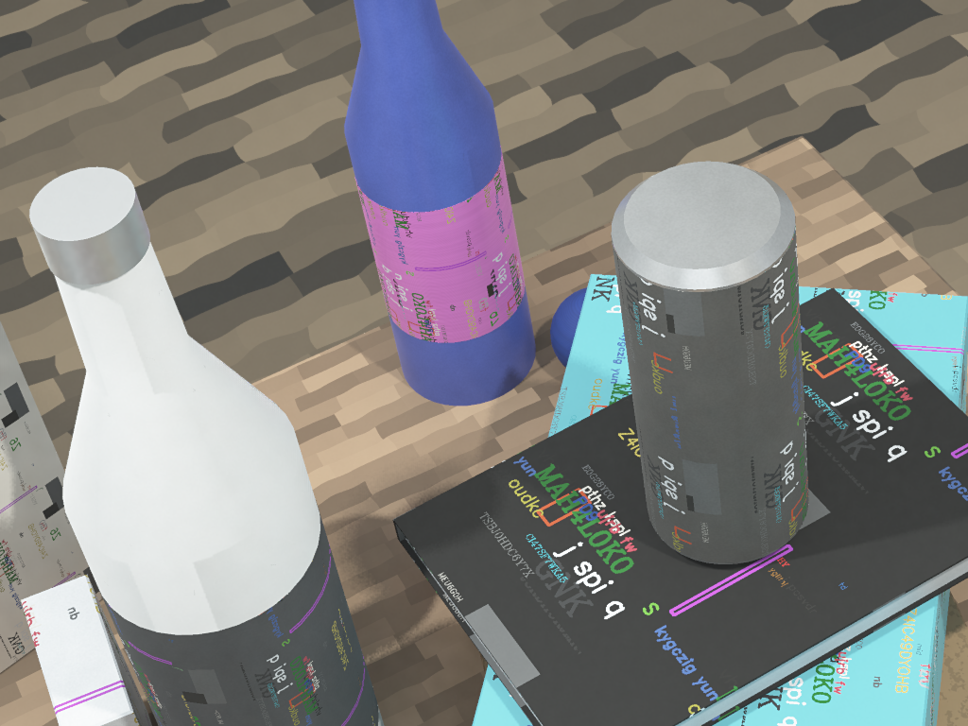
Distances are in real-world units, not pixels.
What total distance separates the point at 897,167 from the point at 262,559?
4.255 ft

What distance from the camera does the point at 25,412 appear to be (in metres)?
0.821

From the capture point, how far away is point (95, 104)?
2.099 m

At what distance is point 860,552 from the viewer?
70.8 centimetres

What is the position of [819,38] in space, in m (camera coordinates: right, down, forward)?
(0.308, -0.298, 2.018)

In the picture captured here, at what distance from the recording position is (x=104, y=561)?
0.678 m

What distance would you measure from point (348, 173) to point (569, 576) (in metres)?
1.294

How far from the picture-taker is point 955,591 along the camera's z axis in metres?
0.848

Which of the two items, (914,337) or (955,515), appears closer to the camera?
(955,515)

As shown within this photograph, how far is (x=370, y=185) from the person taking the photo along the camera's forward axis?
2.847 feet

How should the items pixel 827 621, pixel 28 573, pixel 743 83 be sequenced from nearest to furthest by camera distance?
pixel 827 621 < pixel 28 573 < pixel 743 83

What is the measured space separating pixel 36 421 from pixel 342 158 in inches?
46.75

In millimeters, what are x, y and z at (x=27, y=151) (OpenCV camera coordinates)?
(-429, -198, 2064)

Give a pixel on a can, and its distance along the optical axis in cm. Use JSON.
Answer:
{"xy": [715, 358], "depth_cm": 63.6}

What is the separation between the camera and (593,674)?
0.690 metres

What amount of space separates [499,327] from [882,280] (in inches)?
6.90

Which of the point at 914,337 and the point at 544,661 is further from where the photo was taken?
the point at 914,337

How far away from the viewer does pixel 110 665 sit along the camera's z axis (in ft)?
2.517
